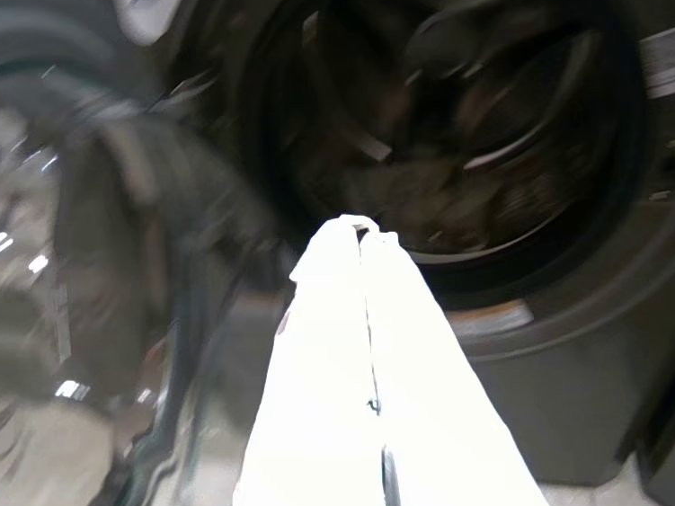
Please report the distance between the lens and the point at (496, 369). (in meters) 0.774 meters
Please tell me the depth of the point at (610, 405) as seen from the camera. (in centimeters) 79.2 centimeters
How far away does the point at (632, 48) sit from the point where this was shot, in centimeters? 55.7 centimeters
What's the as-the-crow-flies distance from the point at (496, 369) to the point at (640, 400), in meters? 0.190 meters
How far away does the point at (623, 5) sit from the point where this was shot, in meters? 0.535 meters
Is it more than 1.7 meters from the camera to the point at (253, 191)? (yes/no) no
